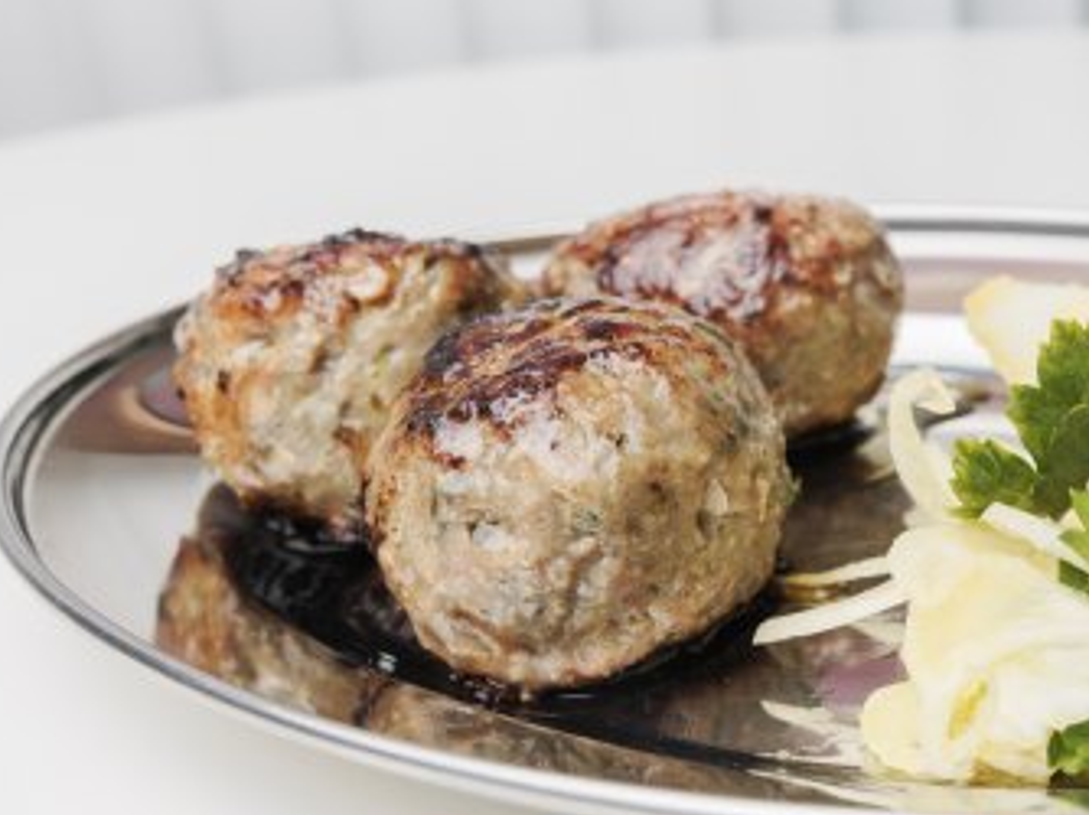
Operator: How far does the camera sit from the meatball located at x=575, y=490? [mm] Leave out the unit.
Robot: 419
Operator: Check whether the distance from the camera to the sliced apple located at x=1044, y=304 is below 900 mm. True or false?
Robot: True.
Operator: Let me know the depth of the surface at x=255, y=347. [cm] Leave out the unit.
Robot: 46.5
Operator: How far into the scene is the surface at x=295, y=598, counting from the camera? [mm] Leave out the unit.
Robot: 460
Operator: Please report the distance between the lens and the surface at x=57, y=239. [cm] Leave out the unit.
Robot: 65.4
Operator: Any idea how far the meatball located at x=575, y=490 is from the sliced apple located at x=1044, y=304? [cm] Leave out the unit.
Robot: 9.4
